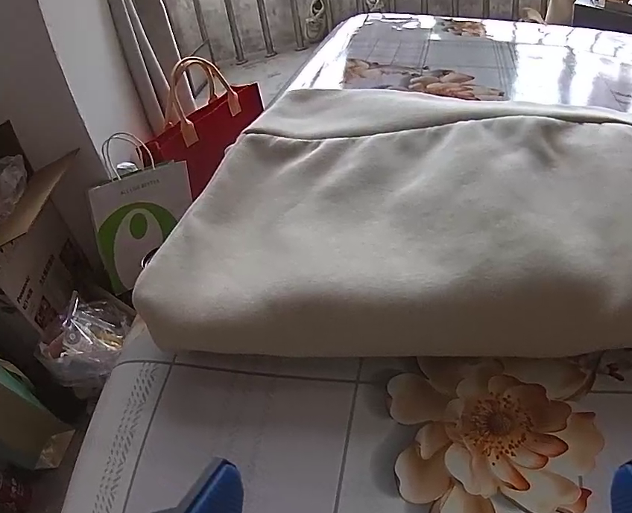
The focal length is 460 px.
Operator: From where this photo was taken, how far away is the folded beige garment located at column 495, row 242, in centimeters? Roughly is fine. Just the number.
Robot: 20
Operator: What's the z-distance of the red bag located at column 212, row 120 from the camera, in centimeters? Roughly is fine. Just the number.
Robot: 110
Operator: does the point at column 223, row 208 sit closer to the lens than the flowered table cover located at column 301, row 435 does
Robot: Nope.
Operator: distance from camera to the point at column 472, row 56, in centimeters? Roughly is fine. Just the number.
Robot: 47
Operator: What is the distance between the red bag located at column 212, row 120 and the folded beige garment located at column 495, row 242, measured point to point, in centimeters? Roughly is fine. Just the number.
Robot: 102
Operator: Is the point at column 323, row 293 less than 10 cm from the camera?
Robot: Nope.
